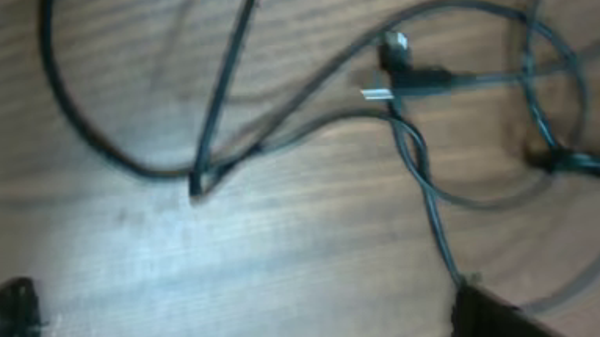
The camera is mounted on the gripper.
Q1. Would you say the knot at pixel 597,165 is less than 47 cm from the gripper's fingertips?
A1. yes

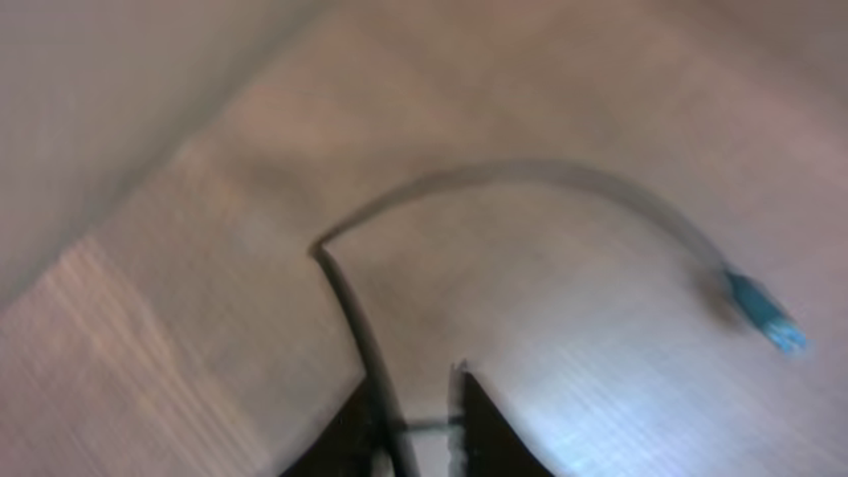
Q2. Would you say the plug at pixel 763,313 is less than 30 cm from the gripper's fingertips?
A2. yes

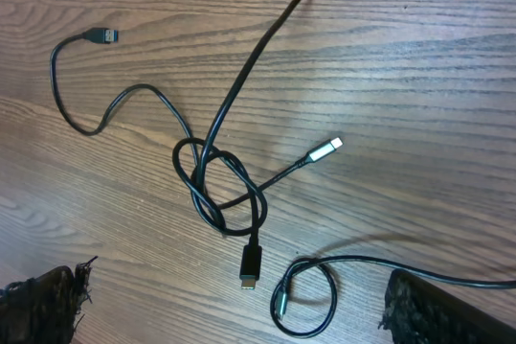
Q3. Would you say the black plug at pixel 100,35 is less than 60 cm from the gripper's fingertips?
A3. yes

